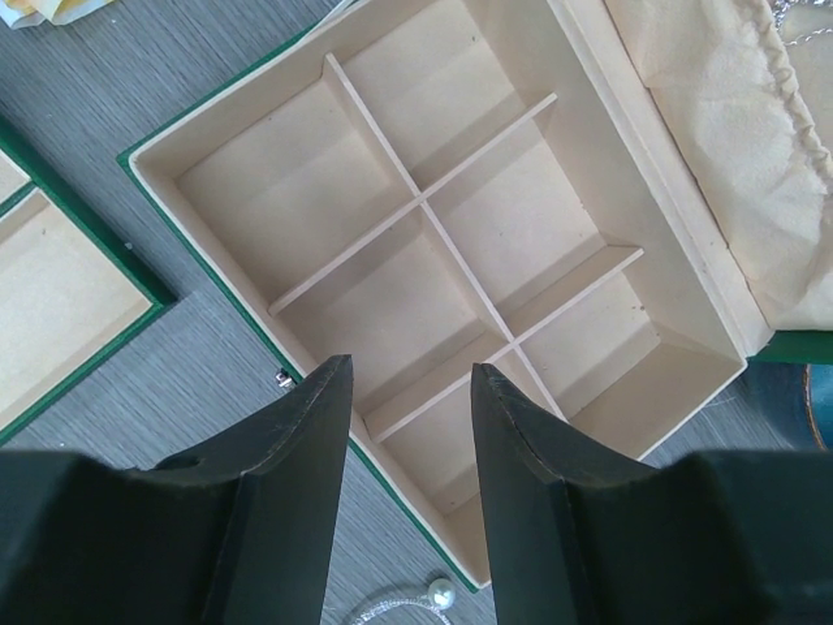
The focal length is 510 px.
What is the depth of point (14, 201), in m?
0.197
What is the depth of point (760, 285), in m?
0.232
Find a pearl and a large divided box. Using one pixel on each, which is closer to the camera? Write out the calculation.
Pearl: at (440, 591), depth: about 28.3 cm
Large divided box: at (418, 195), depth: about 21.8 cm
Compare the depths: 21.8 < 28.3
Closer: large divided box
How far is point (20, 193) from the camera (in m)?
0.197
